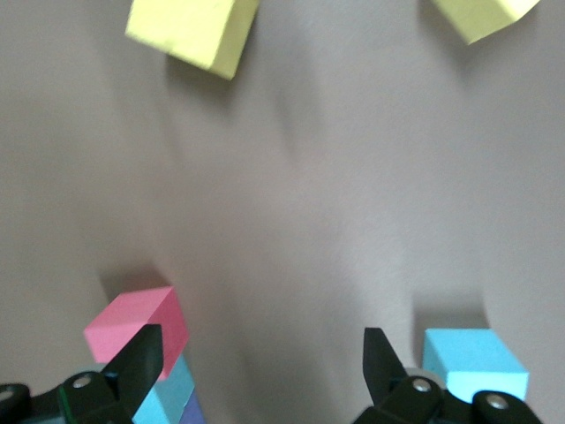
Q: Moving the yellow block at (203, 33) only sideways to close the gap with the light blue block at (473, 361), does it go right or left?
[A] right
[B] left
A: A
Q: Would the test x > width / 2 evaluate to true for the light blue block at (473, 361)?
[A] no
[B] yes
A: B
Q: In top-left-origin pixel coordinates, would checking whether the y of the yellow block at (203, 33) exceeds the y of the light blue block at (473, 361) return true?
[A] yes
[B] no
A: B
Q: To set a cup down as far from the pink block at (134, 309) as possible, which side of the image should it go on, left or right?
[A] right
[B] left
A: A
